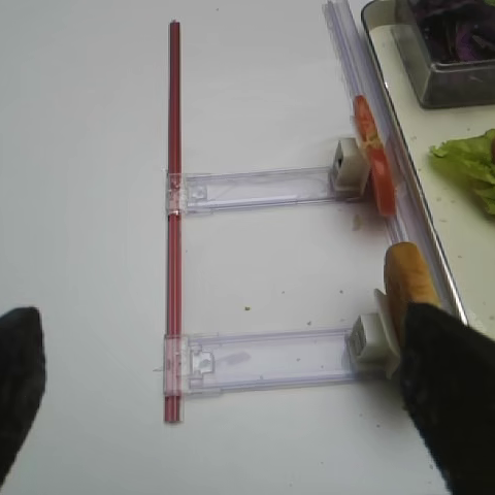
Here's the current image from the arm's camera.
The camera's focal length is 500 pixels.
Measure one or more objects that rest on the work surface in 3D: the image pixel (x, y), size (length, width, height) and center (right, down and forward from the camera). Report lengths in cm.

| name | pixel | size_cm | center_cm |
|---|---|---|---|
| clear plastic rail | [344, 178] | [15.2, 3.5, 4.4] | [1.1, -5.8, 38.8] |

